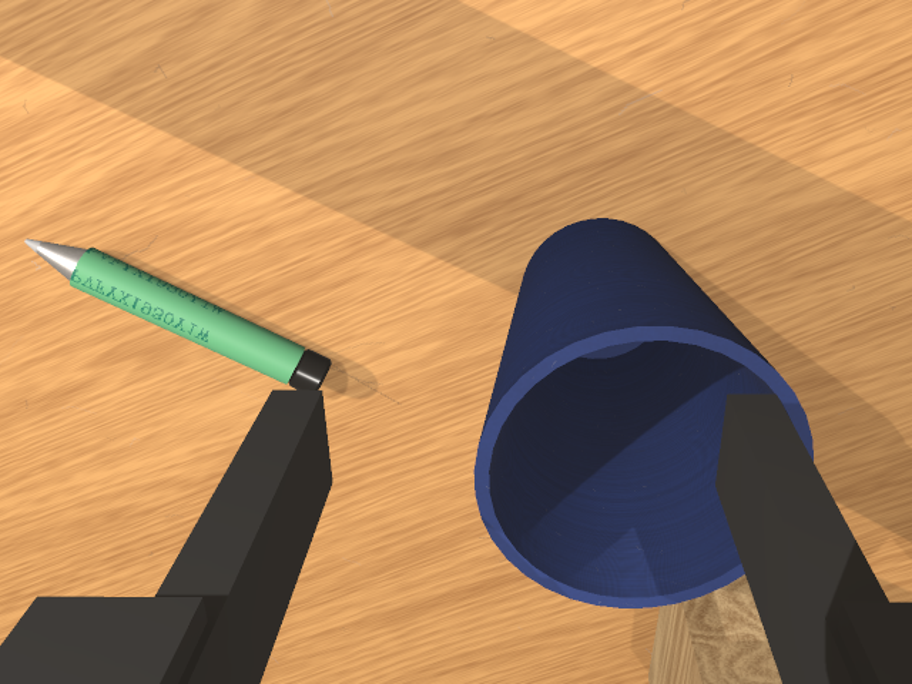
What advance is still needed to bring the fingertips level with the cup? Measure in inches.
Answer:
3
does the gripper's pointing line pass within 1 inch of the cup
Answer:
no
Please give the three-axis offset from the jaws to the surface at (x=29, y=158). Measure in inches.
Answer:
6 to the left, 1 up, 4 forward
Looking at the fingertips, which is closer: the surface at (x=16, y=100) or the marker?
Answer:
marker
